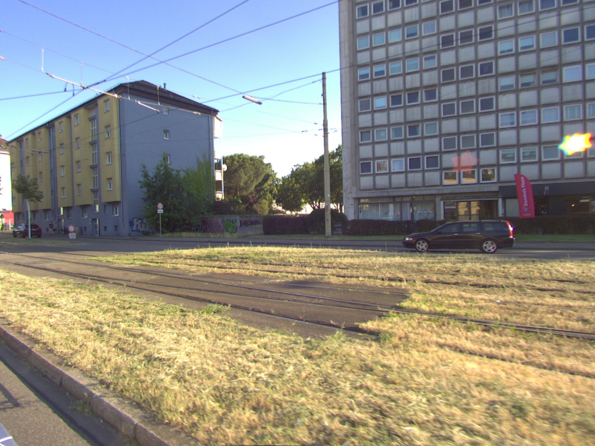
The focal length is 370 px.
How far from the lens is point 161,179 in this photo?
118 ft

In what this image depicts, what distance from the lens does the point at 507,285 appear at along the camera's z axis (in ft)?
25.7

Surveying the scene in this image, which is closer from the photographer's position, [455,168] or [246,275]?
[246,275]

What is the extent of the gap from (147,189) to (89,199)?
11125mm

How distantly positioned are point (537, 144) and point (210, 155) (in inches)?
1360

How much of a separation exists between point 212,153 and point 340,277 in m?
41.7

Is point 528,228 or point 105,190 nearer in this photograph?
point 528,228

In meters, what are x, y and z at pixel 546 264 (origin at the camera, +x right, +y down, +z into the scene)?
(6.56, 1.07, 10.40)

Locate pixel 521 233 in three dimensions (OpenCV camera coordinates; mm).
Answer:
(9574, 463, 16745)

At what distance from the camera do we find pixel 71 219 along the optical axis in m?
46.0

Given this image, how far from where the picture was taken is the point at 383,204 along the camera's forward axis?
3694cm

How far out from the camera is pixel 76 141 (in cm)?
4372

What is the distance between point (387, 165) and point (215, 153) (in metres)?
23.4

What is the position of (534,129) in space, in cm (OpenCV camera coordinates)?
(1899, -737, 3148)

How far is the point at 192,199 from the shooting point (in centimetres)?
3820

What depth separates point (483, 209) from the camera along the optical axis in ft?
127

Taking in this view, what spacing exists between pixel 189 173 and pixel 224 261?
111 ft

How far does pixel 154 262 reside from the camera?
12920mm

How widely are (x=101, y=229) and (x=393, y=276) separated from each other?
40.8 metres

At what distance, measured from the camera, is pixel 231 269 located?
34.6 feet

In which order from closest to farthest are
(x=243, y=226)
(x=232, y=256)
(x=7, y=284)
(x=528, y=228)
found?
(x=7, y=284)
(x=232, y=256)
(x=528, y=228)
(x=243, y=226)

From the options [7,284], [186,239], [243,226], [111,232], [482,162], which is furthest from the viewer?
[111,232]

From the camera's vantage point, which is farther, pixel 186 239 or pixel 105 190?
pixel 105 190
